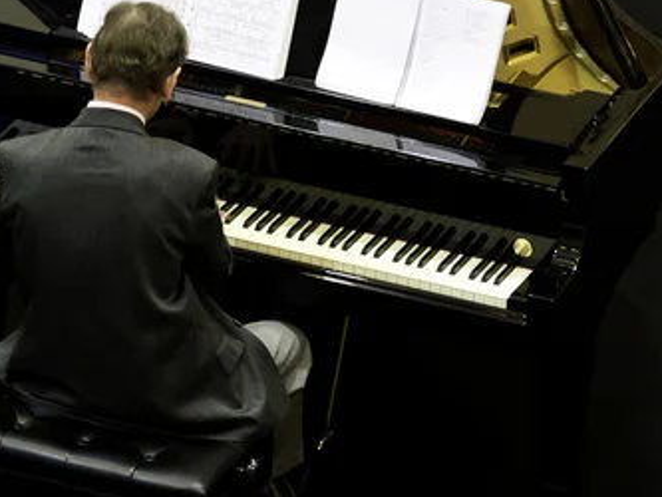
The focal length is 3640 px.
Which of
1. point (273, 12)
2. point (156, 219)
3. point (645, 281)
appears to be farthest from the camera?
point (645, 281)

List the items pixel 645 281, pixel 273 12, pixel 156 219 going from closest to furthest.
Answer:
pixel 156 219 → pixel 273 12 → pixel 645 281

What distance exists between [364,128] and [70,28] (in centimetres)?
75

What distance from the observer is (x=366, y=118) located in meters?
7.80

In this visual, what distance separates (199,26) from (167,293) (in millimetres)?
1239

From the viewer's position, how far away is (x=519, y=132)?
7.63 metres

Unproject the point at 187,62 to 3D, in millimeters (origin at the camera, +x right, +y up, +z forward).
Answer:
(-311, 404, 7905)

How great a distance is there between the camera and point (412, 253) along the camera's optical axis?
7.66 metres

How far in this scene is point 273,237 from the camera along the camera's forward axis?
7715 mm

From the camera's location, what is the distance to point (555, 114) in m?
7.73

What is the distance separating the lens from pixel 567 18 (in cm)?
839

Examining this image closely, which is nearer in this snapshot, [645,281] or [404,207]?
[404,207]

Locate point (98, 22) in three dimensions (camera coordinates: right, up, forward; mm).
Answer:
(-510, 495, 7974)

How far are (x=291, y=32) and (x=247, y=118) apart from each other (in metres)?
0.22

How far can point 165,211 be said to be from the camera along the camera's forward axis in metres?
6.62

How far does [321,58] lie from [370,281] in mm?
567

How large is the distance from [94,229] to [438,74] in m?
1.33

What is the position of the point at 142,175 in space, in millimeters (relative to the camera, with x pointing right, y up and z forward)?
(-343, 132, 6611)

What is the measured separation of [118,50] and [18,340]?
0.65 meters

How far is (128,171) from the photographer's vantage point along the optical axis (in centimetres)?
661

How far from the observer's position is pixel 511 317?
742cm

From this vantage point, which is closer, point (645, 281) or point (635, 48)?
point (635, 48)

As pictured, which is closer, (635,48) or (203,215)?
(203,215)
